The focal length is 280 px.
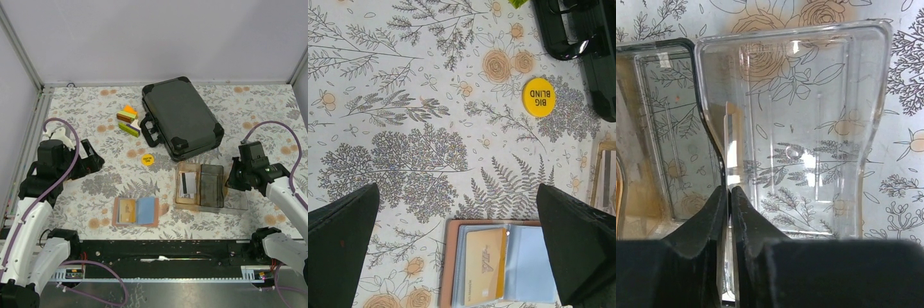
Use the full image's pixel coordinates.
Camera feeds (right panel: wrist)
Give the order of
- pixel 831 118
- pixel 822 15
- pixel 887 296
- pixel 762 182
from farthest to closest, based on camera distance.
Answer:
1. pixel 762 182
2. pixel 831 118
3. pixel 822 15
4. pixel 887 296

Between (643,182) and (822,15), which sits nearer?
(822,15)

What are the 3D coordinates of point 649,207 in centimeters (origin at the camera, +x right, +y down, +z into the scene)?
(-10.8, 4.8, 23.7)

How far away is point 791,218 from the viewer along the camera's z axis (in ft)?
0.748

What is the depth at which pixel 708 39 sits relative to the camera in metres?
0.176

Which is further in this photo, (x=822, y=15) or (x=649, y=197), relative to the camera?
(x=649, y=197)

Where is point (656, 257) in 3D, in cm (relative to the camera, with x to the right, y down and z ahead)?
(-1.4, 1.3, 3.2)

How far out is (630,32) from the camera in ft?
0.617

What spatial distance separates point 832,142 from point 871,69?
52mm

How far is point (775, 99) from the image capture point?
19.2 centimetres

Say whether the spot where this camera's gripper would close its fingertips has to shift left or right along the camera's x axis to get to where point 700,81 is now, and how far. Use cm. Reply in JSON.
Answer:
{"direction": "left", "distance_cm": 2.5}

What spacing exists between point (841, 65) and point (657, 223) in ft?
0.659

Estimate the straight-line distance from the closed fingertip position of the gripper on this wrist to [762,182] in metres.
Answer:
0.074

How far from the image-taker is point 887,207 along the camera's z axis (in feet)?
0.695

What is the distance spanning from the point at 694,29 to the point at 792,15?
0.065m

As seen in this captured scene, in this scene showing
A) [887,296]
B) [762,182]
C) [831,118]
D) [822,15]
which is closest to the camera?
[887,296]

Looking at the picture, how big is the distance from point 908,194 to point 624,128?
0.215 metres

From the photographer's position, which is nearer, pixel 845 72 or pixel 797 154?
pixel 845 72

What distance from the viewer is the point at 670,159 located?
223 mm

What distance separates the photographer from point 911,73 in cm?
17.6

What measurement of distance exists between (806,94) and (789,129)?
2.7 cm

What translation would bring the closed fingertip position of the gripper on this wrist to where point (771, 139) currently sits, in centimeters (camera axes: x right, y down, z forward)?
(2.3, -3.0, 5.7)

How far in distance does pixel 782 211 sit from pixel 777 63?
114 millimetres

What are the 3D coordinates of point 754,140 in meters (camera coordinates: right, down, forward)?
(-0.012, -0.010, 0.206)

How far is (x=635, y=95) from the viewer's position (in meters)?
0.201

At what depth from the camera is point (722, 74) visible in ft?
0.612

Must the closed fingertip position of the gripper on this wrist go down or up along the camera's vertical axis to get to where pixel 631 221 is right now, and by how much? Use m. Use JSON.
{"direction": "down", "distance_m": 0.040}
